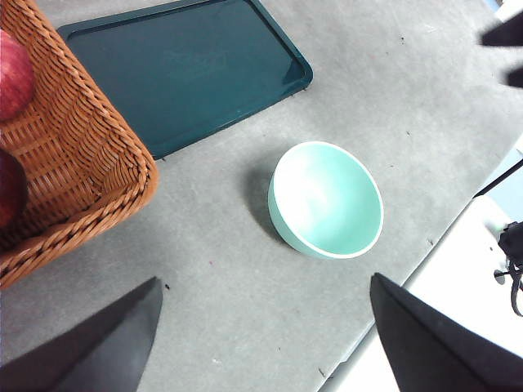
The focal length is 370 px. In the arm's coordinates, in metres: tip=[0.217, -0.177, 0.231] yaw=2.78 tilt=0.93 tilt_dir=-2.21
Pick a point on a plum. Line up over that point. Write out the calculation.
Plum: at (9, 188)
Where the gripper would land: (178, 358)
Error right in the picture ~ -0.129 m
Error up in the picture ~ 0.090 m
Picture right, in the arm's axes = (cos(yaw), sin(yaw)) = (cos(2.78), sin(2.78)) = (-0.935, 0.354)
Picture up, in the arm's axes = (-sin(yaw), cos(yaw)) = (-0.354, -0.935)
Move = error right * picture right + error up * picture up = -0.129 * (-0.935, 0.354) + 0.090 * (-0.354, -0.935) = (0.089, -0.130) m
New position = tip + move = (0.217, -0.177) + (0.089, -0.130) = (0.306, -0.307) m
Distance to move = sqrt(0.089**2 + (-0.130)**2) = 0.158 m
Lined up before moving (within 0.02 m)? 0.158 >= 0.02, so no
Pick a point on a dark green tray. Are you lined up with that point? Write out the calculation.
Dark green tray: at (188, 69)
Where the gripper would land: (178, 358)
Error right in the picture ~ -0.026 m, after correcting for the viewing angle (in raw pixels, the point is right of the landing spot)
Error up in the picture ~ 0.290 m
Picture right, in the arm's axes = (cos(yaw), sin(yaw)) = (cos(2.78), sin(2.78)) = (-0.935, 0.354)
Picture up, in the arm's axes = (-sin(yaw), cos(yaw)) = (-0.354, -0.935)
Move = error right * picture right + error up * picture up = -0.026 * (-0.935, 0.354) + 0.290 * (-0.354, -0.935) = (-0.078, -0.280) m
New position = tip + move = (0.217, -0.177) + (-0.078, -0.280) = (0.139, -0.457) m
Distance to move = sqrt((-0.078)**2 + (-0.280)**2) = 0.291 m
Lined up (within 0.02 m)? 0.291 >= 0.02, so no
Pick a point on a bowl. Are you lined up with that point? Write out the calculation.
Bowl: at (327, 200)
Where the gripper would land: (178, 358)
Error right in the picture ~ 0.148 m
Error up in the picture ~ 0.170 m
Picture right, in the arm's axes = (cos(yaw), sin(yaw)) = (cos(2.78), sin(2.78)) = (-0.935, 0.354)
Picture up, in the arm's axes = (-sin(yaw), cos(yaw)) = (-0.354, -0.935)
Move = error right * picture right + error up * picture up = 0.148 * (-0.935, 0.354) + 0.170 * (-0.354, -0.935) = (-0.199, -0.107) m
New position = tip + move = (0.217, -0.177) + (-0.199, -0.107) = (0.018, -0.284) m
Distance to move = sqrt((-0.199)**2 + (-0.107)**2) = 0.226 m
Lined up (within 0.02 m)? 0.226 >= 0.02, so no
